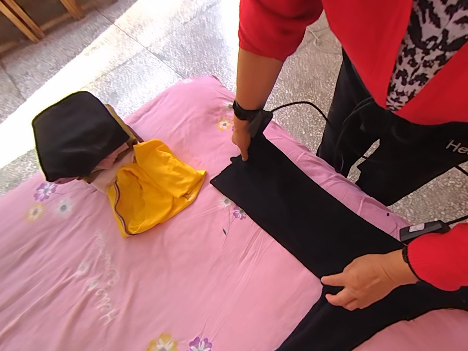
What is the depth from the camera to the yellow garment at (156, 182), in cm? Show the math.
Edges: (175, 156), (121, 235)
True size across the line of sight ≈ 27.0 cm
Size in pixels = √((175 − 121)² + (235 − 156)²) = 96 px
Focal length ≈ 220 px
Depth = focal length × true size / size in pixels = 220 × 27.0 / 96 = 61.9 cm
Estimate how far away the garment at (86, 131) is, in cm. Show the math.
Edges: (39, 163), (108, 108)
True size across the line of sight ≈ 24.0 cm
Size in pixels = √((108 − 39)² + (163 − 108)²) = 88 px
Depth = focal length × true size / size in pixels = 220 × 24.0 / 88 = 60.0 cm
